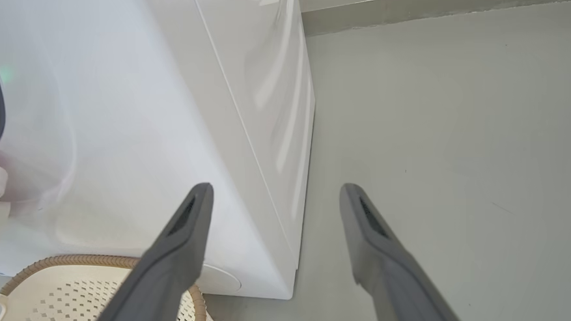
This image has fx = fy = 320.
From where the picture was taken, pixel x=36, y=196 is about 0.324 m away.
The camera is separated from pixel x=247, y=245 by 0.319 m.
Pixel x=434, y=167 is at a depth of 0.566 m.
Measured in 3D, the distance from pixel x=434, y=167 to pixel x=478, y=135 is 0.114 m.
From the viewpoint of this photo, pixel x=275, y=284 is 0.390 m away.
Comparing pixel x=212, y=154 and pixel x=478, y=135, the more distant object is pixel x=478, y=135.
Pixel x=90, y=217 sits 0.317 m from the camera.
